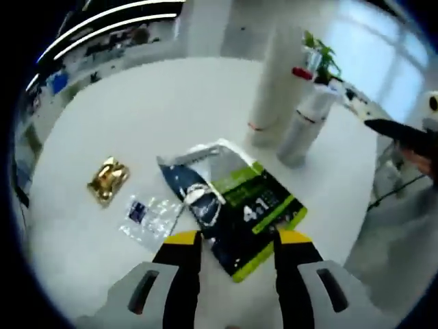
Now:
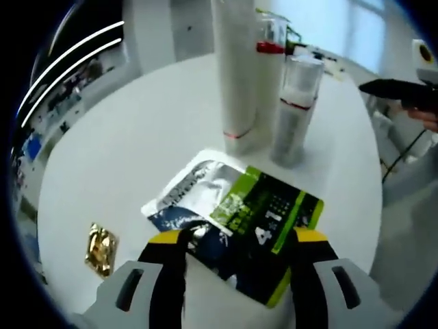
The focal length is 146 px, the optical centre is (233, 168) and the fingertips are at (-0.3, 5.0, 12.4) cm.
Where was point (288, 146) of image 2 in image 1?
[292, 148]
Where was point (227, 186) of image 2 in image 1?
[233, 169]
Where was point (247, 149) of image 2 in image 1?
[261, 142]
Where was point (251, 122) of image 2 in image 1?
[272, 121]
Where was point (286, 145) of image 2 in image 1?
[291, 147]
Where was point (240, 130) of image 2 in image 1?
[261, 125]
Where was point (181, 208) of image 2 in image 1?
[191, 169]
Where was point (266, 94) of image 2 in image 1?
[289, 105]
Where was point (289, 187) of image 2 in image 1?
[282, 188]
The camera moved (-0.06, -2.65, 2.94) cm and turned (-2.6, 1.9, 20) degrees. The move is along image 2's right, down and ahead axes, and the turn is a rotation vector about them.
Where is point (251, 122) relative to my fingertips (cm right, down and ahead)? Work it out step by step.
In image 1: (272, 121)
Lens distortion: too large to triangulate
Depth ~ 15.2 cm
Right of the camera ~ 2.0 cm
Down from the camera ~ -5.0 cm
Offset = (right, down, depth) - fingertips = (2.0, -5.0, 15.2) - (-0.3, 5.0, 12.4) = (2.3, -10.0, 2.8) cm
If I closed now, would that point be between the fingertips? no
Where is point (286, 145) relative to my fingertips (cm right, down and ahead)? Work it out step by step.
In image 1: (291, 147)
Lens distortion: too large to triangulate
Depth ~ 14.2 cm
Right of the camera ~ 5.5 cm
Down from the camera ~ -2.4 cm
Offset = (right, down, depth) - fingertips = (5.5, -2.4, 14.2) - (-0.3, 5.0, 12.4) = (5.8, -7.4, 1.8) cm
If I closed now, would that point be between the fingertips? no
